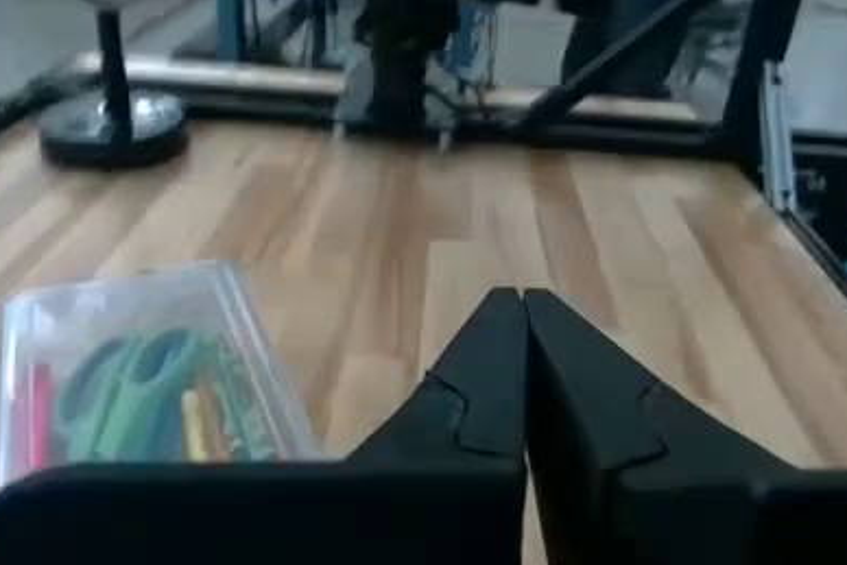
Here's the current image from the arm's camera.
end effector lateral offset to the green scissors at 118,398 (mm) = 197 left
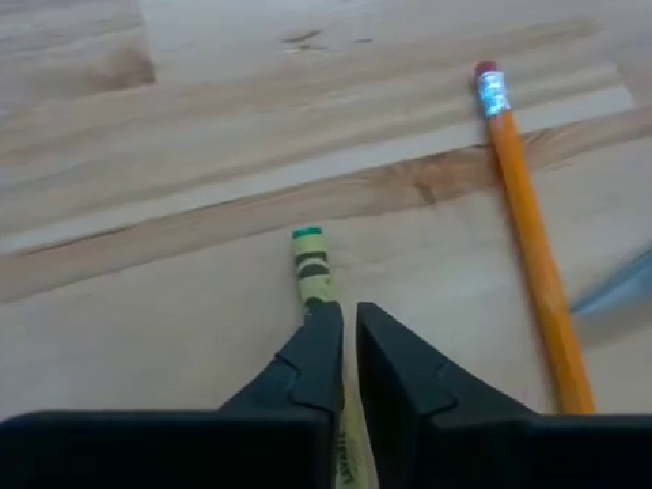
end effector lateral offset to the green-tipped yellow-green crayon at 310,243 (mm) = 11 left
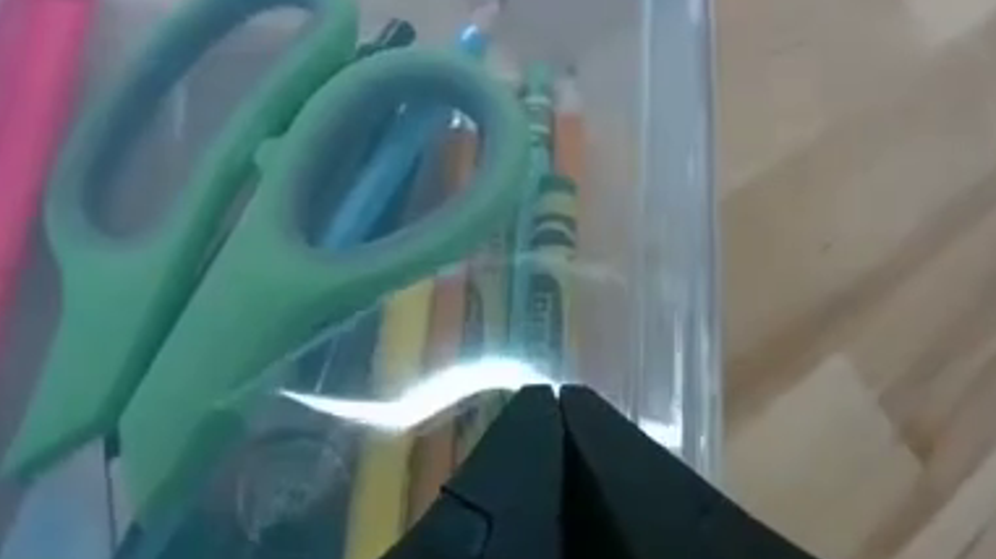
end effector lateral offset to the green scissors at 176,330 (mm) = 50 left
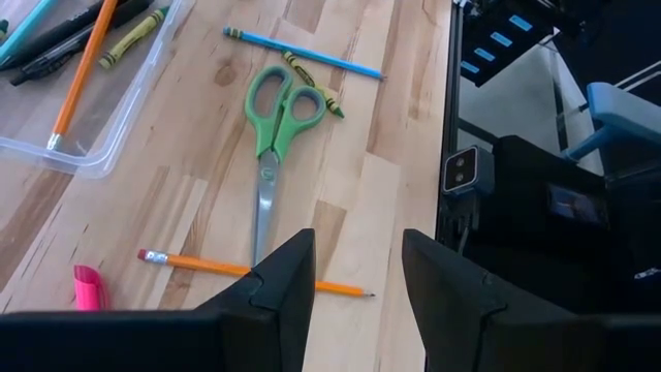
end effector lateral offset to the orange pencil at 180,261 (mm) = 122 left
